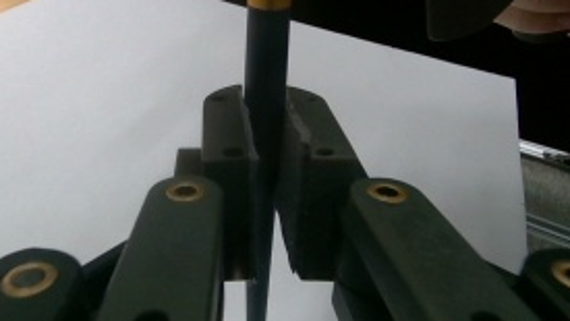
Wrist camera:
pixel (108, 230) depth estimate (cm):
25.1
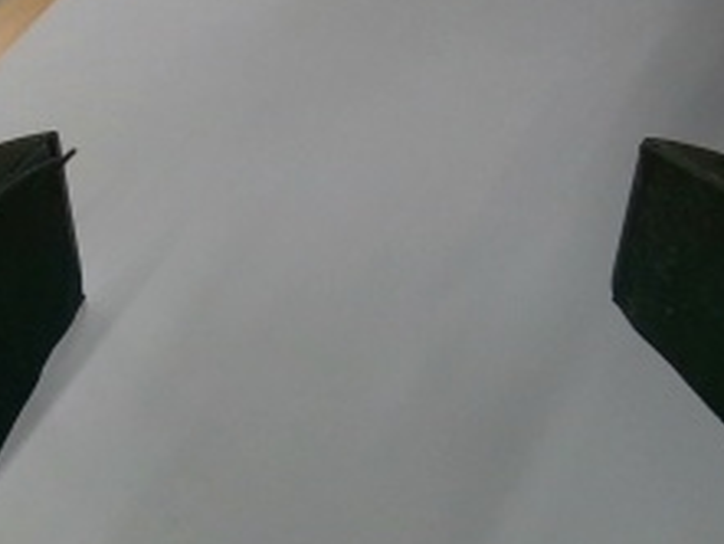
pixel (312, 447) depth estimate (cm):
23.8
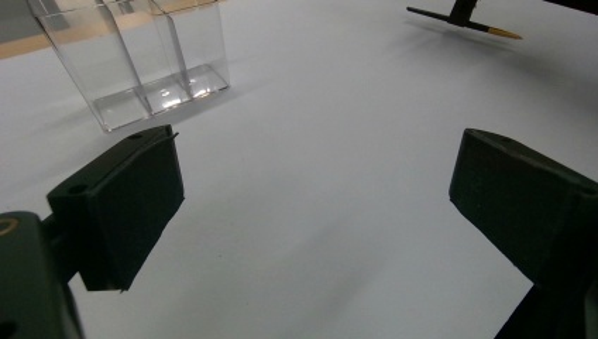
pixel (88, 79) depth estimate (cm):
23.7
